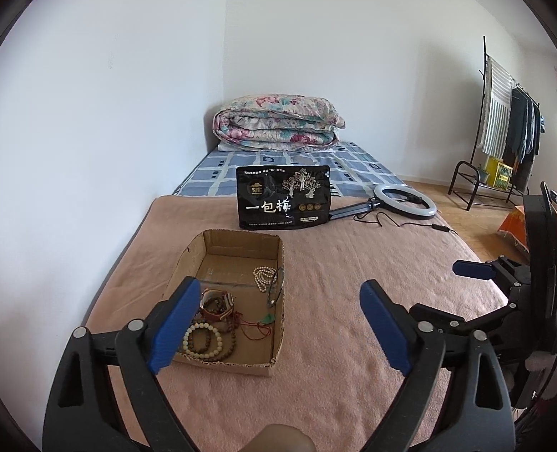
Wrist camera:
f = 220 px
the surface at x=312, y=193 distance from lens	544 millimetres
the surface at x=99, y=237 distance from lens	359 millimetres
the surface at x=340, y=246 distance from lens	499 millimetres
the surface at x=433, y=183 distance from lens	1853 millimetres
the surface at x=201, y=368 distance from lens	253 millimetres
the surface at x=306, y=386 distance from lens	242 millimetres
